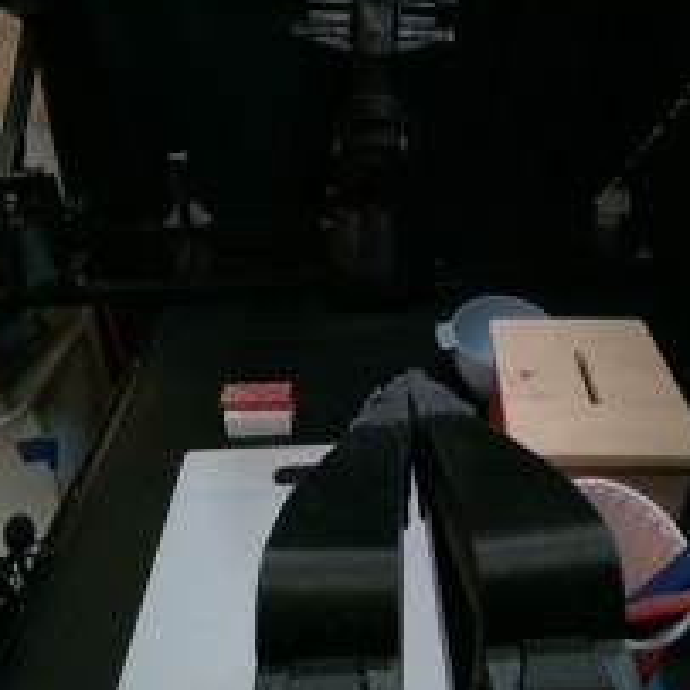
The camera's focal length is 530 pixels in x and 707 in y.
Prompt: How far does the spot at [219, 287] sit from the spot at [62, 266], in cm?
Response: Approx. 22.6 cm.

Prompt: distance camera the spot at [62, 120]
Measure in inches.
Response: Approx. 33.9 in.

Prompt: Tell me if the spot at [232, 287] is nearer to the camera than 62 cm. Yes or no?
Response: No.

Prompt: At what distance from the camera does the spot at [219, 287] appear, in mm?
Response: Approx. 803 mm.

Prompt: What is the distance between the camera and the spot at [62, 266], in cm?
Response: Approx. 80.2 cm.

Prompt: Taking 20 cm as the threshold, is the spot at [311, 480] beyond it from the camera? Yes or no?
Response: No.

